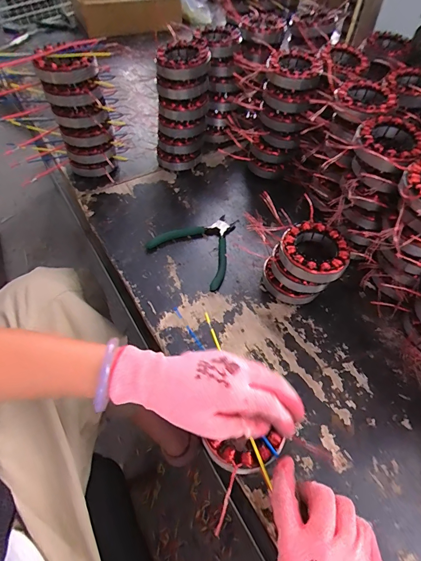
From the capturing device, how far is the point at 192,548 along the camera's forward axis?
755mm

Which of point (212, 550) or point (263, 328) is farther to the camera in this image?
point (212, 550)

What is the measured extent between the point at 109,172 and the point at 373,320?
0.52m

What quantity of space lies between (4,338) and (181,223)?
1.049 feet

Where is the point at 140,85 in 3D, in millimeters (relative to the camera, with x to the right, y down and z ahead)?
(-124, -347, 578)

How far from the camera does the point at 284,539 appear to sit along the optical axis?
0.26 m

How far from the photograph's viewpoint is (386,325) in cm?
46.1

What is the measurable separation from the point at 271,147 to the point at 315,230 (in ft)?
0.77

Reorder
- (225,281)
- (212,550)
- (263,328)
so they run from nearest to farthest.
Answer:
1. (263,328)
2. (225,281)
3. (212,550)

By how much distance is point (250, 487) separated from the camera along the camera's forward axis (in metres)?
0.34

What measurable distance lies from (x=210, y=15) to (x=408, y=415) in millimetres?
1351

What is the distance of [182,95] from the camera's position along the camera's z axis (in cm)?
53.6

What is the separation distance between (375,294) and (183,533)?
2.276 ft

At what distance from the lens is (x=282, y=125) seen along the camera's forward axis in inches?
21.89

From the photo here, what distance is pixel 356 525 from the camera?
262 mm

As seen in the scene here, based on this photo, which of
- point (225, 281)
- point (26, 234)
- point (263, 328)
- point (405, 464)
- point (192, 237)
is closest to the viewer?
point (405, 464)

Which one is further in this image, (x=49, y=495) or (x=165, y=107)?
(x=165, y=107)

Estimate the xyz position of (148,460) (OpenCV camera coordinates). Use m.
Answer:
(-0.151, 0.444, 0.838)

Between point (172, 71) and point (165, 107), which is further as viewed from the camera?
point (165, 107)

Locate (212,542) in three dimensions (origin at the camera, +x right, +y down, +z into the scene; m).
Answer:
(0.007, 0.582, 0.754)

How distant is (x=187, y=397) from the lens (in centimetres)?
30.1

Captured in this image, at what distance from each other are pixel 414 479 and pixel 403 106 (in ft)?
1.65

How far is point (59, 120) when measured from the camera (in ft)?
1.77
